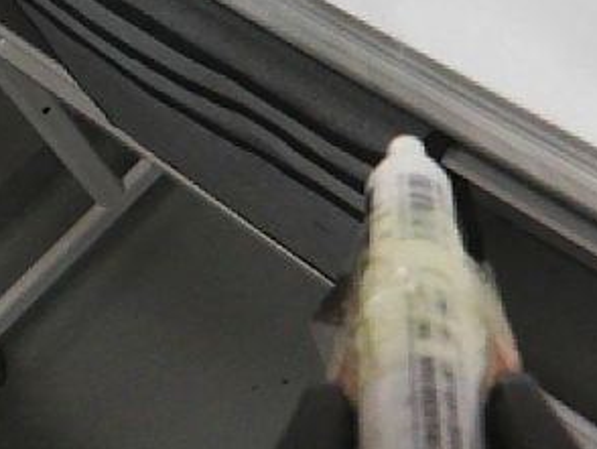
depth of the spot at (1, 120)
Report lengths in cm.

~123 cm

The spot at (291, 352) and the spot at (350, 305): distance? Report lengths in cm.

~109 cm

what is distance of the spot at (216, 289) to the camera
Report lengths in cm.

~127 cm

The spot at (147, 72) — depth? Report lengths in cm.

~62 cm

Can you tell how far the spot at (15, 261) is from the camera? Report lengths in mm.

~1349 mm

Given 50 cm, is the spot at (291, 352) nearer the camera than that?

nope

